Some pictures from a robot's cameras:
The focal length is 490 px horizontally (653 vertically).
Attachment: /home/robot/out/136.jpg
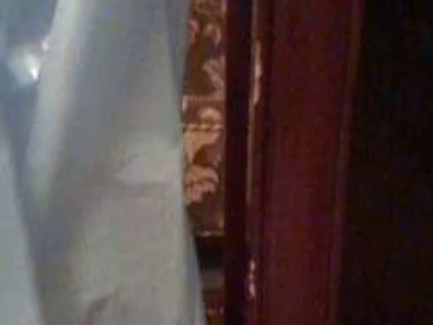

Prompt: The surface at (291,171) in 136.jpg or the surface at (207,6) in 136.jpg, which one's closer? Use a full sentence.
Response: Looking at the surface at (207,6) in 136.jpg and the surface at (291,171) in 136.jpg, the camera sits closer to the surface at (291,171) in 136.jpg.

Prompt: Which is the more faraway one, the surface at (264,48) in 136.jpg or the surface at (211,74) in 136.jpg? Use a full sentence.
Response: Seen from the camera, of the surface at (264,48) in 136.jpg and the surface at (211,74) in 136.jpg the further one is the surface at (211,74) in 136.jpg.

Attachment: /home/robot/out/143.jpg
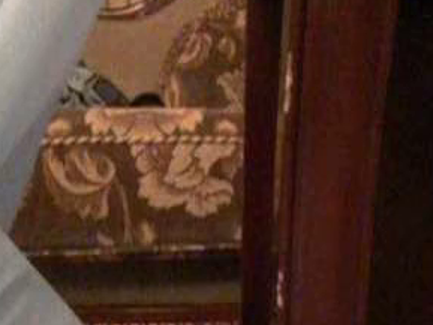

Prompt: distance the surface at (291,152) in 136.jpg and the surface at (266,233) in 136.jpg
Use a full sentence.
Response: In the real scene, the surface at (291,152) in 136.jpg and the surface at (266,233) in 136.jpg are separated by 1.9 in, point to point.

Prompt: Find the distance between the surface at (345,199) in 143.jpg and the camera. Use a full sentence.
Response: The surface at (345,199) in 143.jpg is at a depth of 12.9 in.

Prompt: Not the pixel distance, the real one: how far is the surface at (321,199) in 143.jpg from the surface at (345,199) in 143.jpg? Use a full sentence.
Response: As the crow flies, the surface at (321,199) in 143.jpg to the surface at (345,199) in 143.jpg is 0.7 in.

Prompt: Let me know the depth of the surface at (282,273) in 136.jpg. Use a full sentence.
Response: Judging by eye, the surface at (282,273) in 136.jpg is 13.7 in from the camera.

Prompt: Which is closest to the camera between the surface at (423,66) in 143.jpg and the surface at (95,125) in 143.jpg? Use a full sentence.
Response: Depth-wise, of the surface at (423,66) in 143.jpg and the surface at (95,125) in 143.jpg, the nearer is the surface at (423,66) in 143.jpg.

